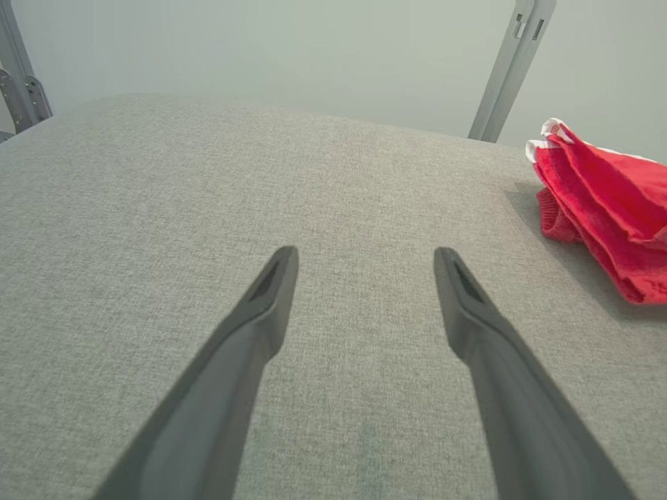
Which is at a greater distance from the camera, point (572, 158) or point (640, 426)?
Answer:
Of point (572, 158) and point (640, 426), the more distant from the viewpoint is point (572, 158).
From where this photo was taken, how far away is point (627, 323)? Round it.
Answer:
From the lens, point (627, 323) is about 21 cm away.
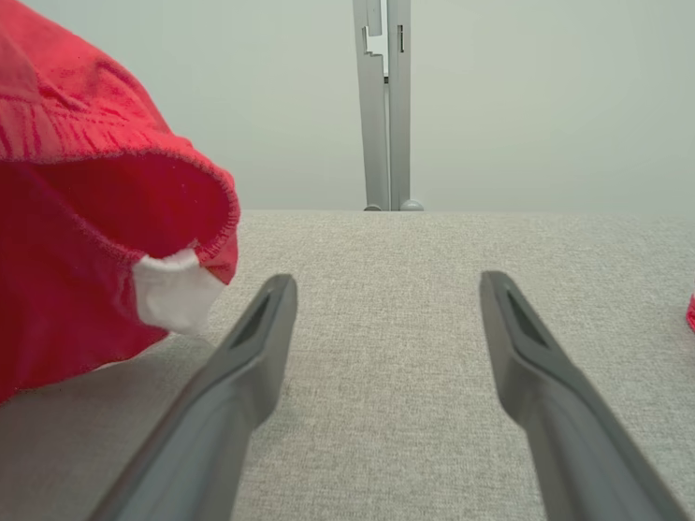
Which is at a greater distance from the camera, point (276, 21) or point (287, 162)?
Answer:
Of point (276, 21) and point (287, 162), the more distant from the viewpoint is point (287, 162).
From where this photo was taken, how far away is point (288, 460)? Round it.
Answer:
From the lens, point (288, 460) is about 22 cm away.
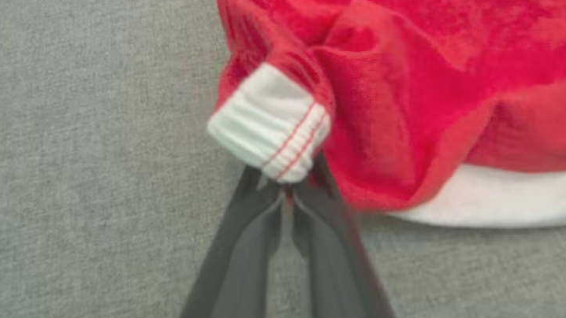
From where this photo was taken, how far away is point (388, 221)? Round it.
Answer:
From the lens, point (388, 221) is about 13 cm away.
